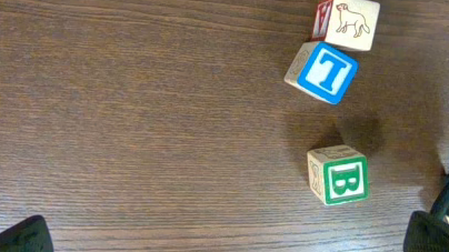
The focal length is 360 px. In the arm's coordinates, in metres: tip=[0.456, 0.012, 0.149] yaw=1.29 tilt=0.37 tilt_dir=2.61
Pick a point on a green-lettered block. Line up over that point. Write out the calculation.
Green-lettered block: at (337, 162)
Spot straight below the gripper: (208, 132)
Offset right in the picture ≈ 0.082 m
Offset up in the picture ≈ -0.015 m
Picture right, in the arm's axes = (cos(yaw), sin(yaw)) = (cos(1.29), sin(1.29)) = (0.277, 0.961)
Picture up, in the arm's axes = (-sin(yaw), cos(yaw)) = (-0.961, 0.277)
Move = offset right × picture right + offset up × picture up = 0.082 × (0.277, 0.961) + (-0.015) × (-0.961, 0.277) = (0.037, 0.075) m
New position = tip + move = (0.456, 0.012) + (0.037, 0.075) = (0.493, 0.087) m
Length of the move = √(0.037² + 0.075²) = 0.084 m
Lined up before the move (within 0.02 m)? 0.084 ≥ 0.02, so no
